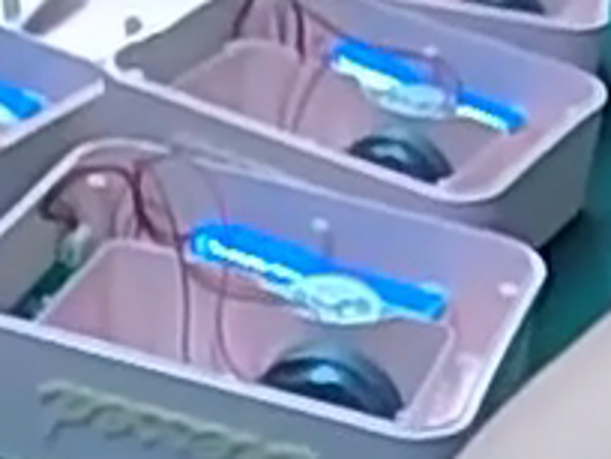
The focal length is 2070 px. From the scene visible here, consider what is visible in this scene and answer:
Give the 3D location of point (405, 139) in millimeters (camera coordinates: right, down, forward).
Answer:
(28, -25, 572)

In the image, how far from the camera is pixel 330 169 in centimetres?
55.8

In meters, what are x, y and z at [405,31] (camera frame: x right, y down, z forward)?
(0.031, -0.060, 0.636)

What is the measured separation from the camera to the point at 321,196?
0.535m

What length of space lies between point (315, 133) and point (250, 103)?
22 millimetres

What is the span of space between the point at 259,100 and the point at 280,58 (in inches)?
0.94

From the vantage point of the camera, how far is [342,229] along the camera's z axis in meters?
0.528

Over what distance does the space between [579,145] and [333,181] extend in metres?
0.081

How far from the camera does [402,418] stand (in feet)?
1.471

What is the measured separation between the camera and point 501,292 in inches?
20.11

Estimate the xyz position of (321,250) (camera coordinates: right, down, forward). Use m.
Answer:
(0.004, 0.005, 0.530)

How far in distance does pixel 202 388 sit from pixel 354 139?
0.137 meters

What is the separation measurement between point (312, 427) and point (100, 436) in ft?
0.171

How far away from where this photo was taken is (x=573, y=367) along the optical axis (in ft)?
0.979

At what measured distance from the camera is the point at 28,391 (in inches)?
18.54

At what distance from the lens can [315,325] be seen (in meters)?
0.481

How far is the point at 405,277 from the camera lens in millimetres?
521

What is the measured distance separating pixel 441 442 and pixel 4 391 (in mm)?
102
